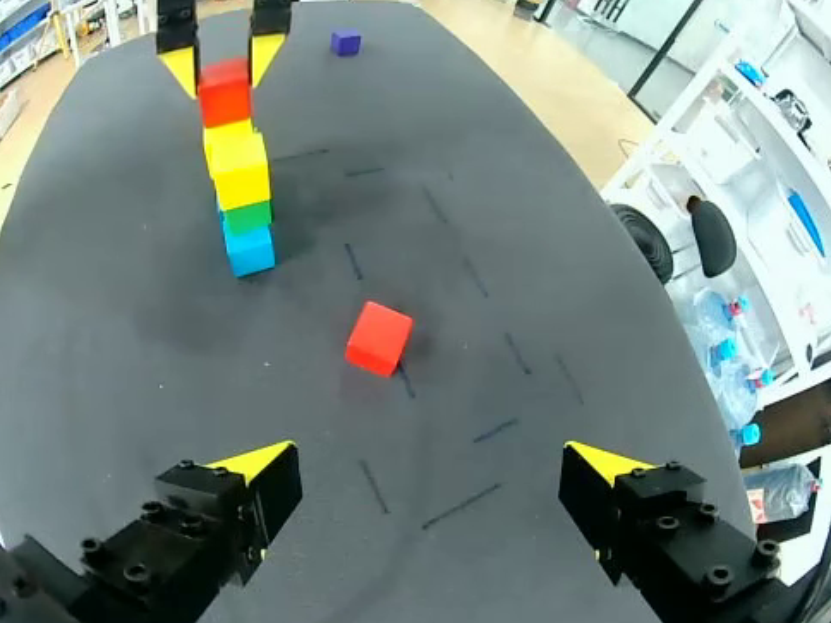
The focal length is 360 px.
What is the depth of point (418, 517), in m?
0.193
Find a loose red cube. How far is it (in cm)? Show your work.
Pixel: (380, 340)
Endpoints: (352, 329), (404, 350)
Size in pixels = sqrt((404 - 352)^2 + (350 - 329)^2) = 56 px
Physical size: about 3.2 cm
Depth = focal length * physical size / size in pixels = 360 * 3.2 / 56 = 20.6 cm
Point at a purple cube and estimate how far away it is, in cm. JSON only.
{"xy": [347, 43], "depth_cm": 35.9}
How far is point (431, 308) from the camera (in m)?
0.254
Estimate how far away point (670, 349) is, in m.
0.311
